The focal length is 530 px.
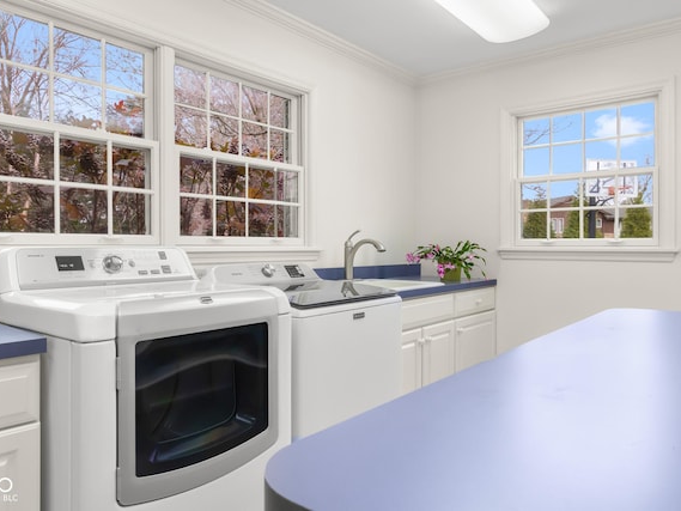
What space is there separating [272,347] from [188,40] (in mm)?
1733

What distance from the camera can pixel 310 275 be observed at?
2978 millimetres

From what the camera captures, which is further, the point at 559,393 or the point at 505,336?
the point at 505,336

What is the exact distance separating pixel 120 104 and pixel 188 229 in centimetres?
70

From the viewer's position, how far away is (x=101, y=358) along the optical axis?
4.72ft

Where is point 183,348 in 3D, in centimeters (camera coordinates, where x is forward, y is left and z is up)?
(164, 48, -29)

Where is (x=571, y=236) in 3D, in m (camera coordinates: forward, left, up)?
(3.81, -1.67, 0.14)

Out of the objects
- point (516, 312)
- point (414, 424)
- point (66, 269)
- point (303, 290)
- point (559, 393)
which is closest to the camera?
point (414, 424)

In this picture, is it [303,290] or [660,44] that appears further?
[660,44]

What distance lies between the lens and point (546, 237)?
392 centimetres

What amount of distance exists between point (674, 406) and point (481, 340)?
3.28 meters

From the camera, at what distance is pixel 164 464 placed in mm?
1595

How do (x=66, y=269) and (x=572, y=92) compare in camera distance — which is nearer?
(x=66, y=269)

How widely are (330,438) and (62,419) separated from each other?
48.6 inches

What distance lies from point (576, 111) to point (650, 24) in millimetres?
685

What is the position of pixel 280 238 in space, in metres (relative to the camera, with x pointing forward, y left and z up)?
(3.29, 0.37, 0.10)

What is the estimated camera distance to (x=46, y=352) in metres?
1.53

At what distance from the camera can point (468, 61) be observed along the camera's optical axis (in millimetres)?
4033

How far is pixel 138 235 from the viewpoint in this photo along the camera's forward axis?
8.51ft

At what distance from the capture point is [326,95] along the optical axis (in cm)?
361

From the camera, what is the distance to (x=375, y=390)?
8.36 ft

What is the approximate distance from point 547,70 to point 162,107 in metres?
2.72

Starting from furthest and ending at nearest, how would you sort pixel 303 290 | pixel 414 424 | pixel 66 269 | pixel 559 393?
1. pixel 303 290
2. pixel 66 269
3. pixel 559 393
4. pixel 414 424
